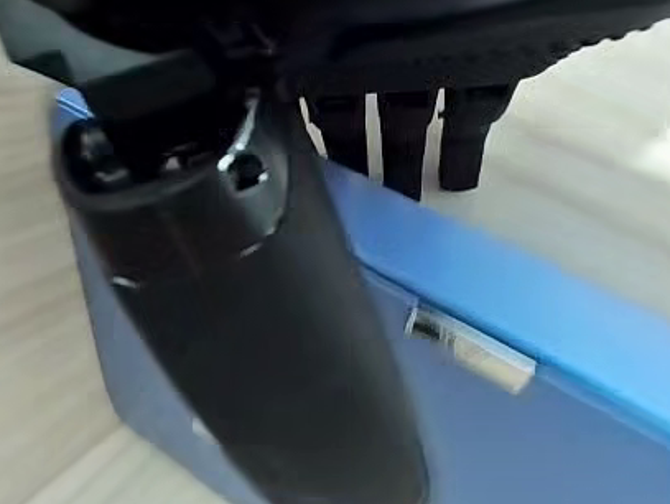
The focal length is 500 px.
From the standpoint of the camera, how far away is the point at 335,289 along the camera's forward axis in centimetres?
6.8

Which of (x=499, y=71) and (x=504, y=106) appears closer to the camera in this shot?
(x=499, y=71)

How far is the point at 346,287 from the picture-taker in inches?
2.77

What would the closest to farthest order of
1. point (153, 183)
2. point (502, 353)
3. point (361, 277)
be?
point (153, 183) < point (361, 277) < point (502, 353)

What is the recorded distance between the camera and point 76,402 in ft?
0.886

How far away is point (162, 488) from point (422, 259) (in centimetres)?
22.1

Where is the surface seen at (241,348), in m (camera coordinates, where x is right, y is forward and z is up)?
(-0.012, 0.066, -0.012)

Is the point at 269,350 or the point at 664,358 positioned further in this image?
the point at 664,358

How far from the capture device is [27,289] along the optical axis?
0.673 feet

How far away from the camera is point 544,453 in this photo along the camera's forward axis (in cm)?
11.7

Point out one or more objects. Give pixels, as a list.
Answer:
- folder (613, 473)

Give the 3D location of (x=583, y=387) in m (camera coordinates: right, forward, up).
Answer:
(0.051, 0.102, -0.028)

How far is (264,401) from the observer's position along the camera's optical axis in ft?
0.233

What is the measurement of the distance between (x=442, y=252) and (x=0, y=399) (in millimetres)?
213

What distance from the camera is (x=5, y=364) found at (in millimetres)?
217

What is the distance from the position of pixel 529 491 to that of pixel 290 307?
0.324 feet

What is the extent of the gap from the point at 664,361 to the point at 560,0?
0.089m

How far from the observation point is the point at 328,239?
0.066m
